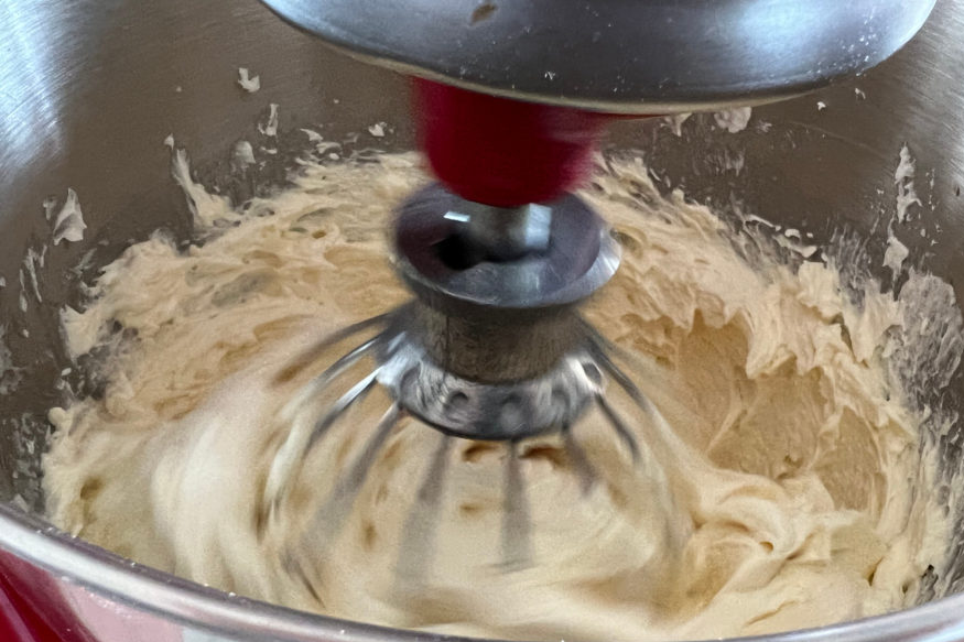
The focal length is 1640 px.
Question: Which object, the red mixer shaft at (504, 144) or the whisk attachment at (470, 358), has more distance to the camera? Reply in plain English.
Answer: Farther: the whisk attachment

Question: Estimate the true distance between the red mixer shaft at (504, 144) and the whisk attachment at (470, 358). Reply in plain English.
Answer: About 67 mm, straight-line.

